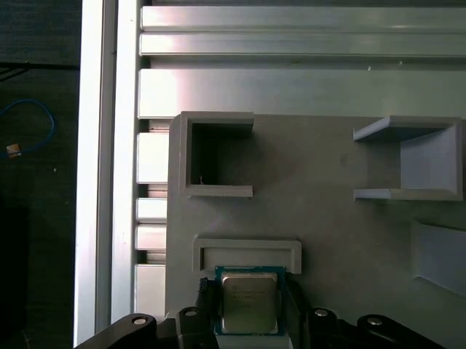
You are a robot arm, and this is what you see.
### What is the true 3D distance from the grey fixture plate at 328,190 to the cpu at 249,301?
7.6 cm

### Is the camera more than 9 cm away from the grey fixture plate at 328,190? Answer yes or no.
yes

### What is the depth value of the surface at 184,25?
17.8 cm

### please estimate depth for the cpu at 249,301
14.7 cm

